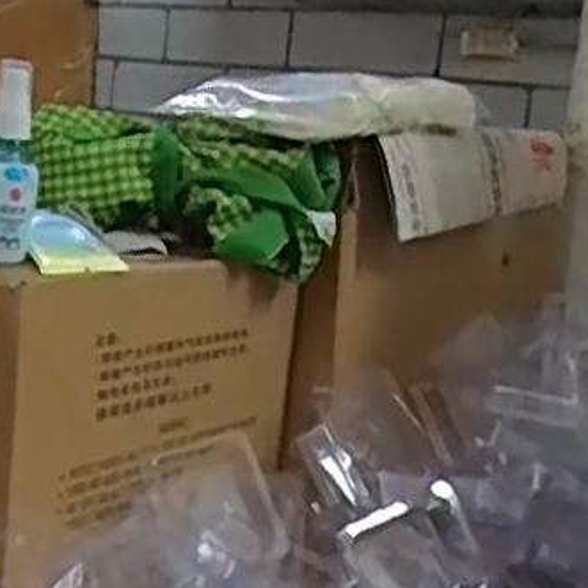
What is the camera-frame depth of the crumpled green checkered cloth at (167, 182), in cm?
78.8
